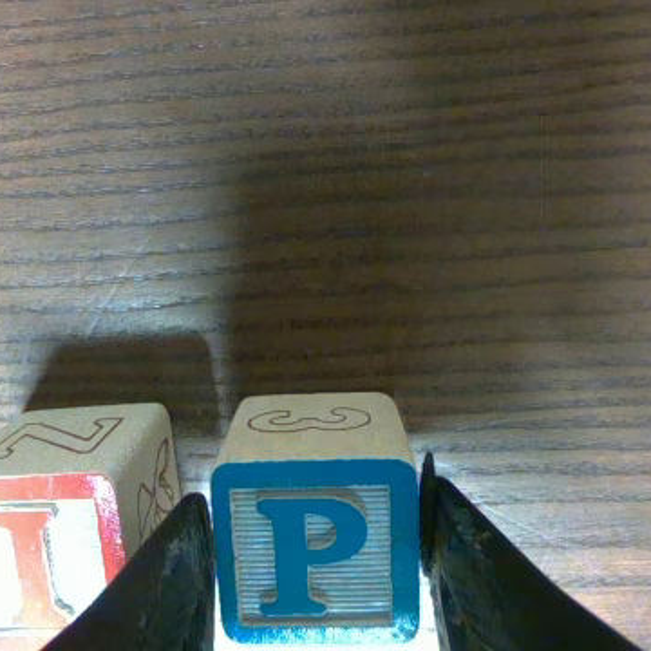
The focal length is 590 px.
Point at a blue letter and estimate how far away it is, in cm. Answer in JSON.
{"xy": [284, 512], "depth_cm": 8.2}
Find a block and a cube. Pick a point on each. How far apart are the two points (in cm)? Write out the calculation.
Block: pixel (313, 480), depth ≈ 8.2 cm
Cube: pixel (56, 496), depth ≈ 8.5 cm
Offset in the image plane ≈ 3.8 cm
Depth offset = 8.5 − 8.2 = 0.3 cm
Total distance = √(offset in the image plane² + depth offset²) = √(3.8² + 0.3²) = 3.8 cm
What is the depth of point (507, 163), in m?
0.102
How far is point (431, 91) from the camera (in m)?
0.100
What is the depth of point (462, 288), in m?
0.106
